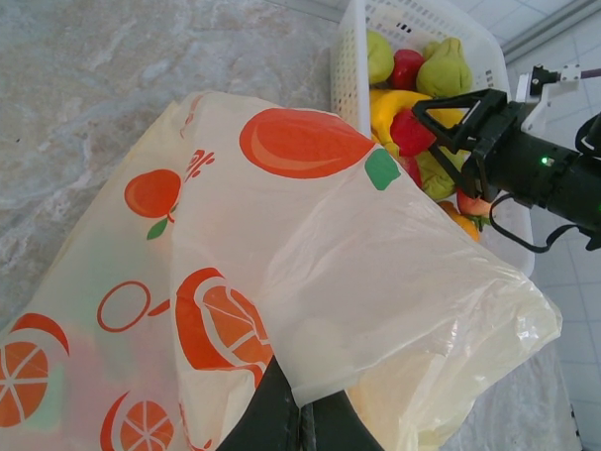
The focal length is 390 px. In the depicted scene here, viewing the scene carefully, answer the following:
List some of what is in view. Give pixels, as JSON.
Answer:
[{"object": "film", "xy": [373, 331]}]

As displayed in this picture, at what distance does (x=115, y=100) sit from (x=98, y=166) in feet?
0.218

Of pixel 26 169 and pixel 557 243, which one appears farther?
pixel 557 243

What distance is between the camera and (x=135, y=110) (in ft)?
1.175

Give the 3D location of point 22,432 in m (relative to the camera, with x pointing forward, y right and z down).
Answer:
(0.209, -0.153, 0.114)

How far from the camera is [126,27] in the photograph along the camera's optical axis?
1.221 feet

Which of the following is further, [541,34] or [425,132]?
[541,34]

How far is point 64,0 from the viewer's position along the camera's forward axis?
346 millimetres

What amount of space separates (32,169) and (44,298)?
12.2 cm

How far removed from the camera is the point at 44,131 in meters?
0.314

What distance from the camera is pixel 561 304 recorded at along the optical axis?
2.304 ft

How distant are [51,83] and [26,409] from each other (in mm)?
258

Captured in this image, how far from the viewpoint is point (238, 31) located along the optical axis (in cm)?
44.3

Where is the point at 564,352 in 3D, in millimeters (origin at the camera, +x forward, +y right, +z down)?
(699, 475, 227)

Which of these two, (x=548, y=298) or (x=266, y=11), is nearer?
(x=266, y=11)

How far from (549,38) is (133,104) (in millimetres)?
714

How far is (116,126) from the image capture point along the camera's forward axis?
34.6 cm

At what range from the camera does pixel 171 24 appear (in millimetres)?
400
